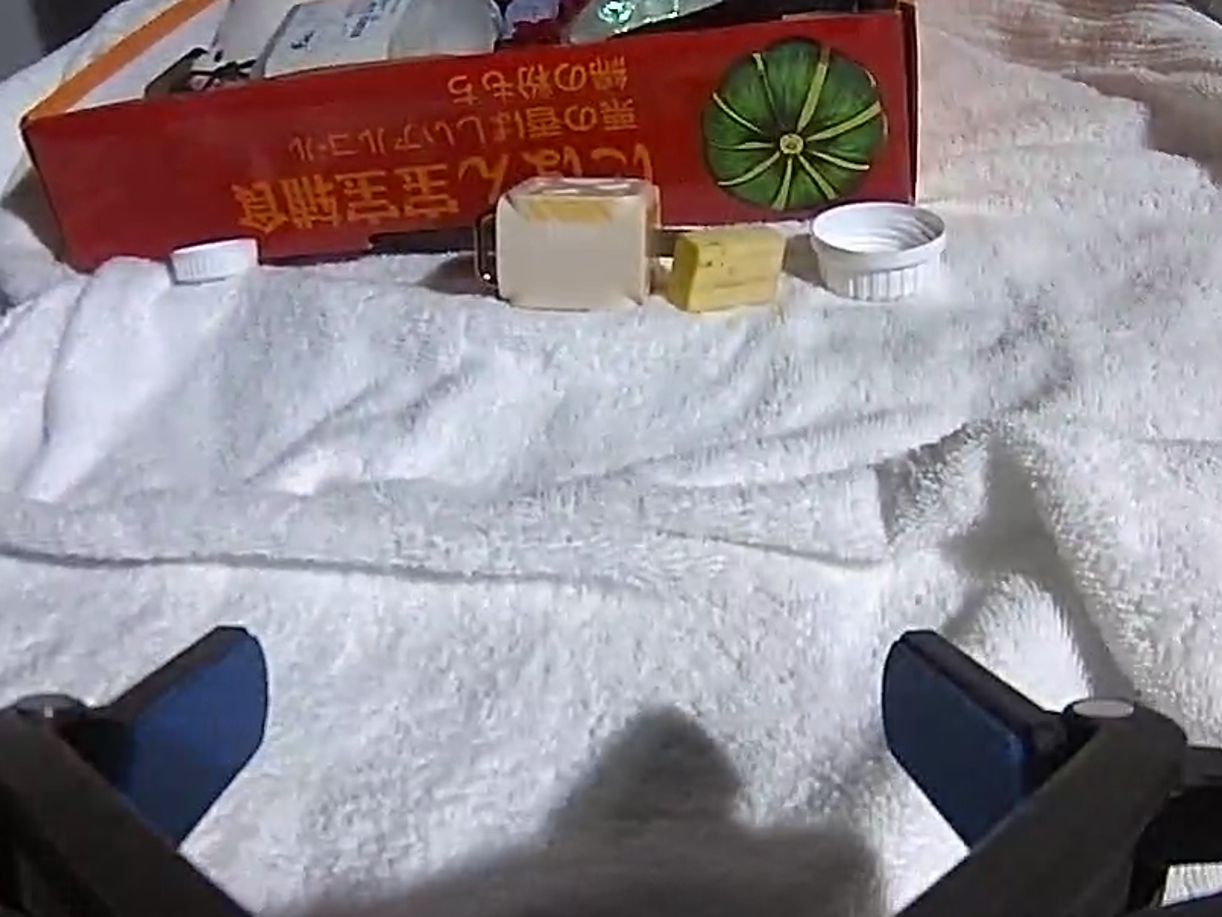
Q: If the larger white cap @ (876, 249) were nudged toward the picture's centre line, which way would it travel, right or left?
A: left
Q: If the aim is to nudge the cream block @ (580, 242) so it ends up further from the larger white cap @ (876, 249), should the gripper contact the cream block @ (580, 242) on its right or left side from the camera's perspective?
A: right
